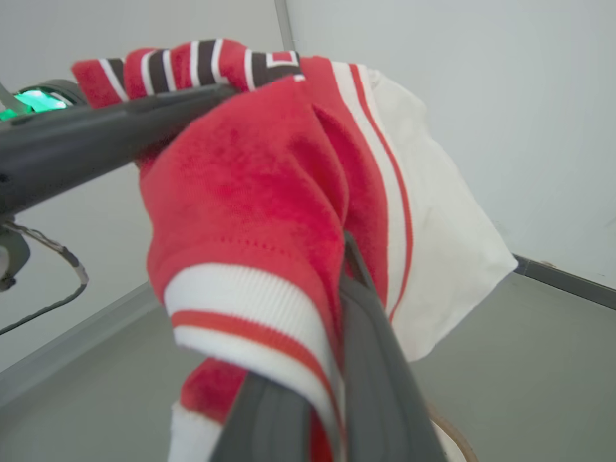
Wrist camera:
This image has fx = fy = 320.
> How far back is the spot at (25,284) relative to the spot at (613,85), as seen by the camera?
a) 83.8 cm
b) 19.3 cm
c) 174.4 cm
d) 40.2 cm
b) 19.3 cm
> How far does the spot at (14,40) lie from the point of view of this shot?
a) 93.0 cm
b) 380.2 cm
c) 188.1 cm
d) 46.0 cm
d) 46.0 cm
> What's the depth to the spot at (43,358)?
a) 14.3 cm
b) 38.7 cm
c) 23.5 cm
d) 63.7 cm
d) 63.7 cm
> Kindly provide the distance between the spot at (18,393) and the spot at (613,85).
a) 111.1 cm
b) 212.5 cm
a) 111.1 cm
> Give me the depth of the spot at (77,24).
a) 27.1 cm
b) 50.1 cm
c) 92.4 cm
b) 50.1 cm
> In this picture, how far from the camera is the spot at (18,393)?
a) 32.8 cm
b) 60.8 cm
b) 60.8 cm
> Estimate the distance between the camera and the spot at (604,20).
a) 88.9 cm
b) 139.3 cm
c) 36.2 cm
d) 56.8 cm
c) 36.2 cm
